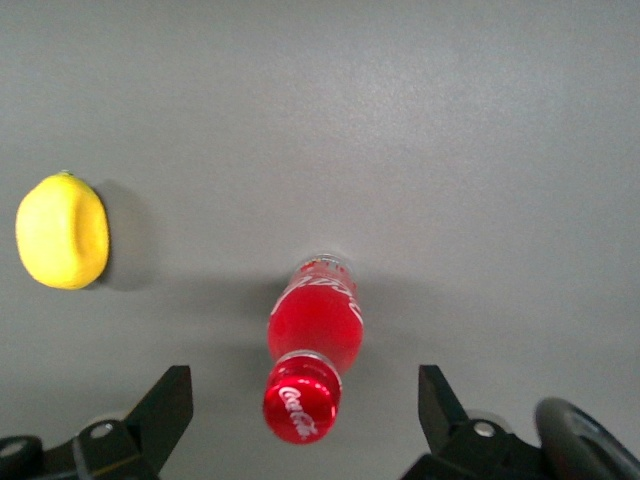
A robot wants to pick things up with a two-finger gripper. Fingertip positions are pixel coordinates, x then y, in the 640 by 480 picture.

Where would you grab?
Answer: [[247, 357], [365, 378]]

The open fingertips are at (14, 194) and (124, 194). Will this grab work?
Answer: Yes

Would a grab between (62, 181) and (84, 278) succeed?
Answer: No

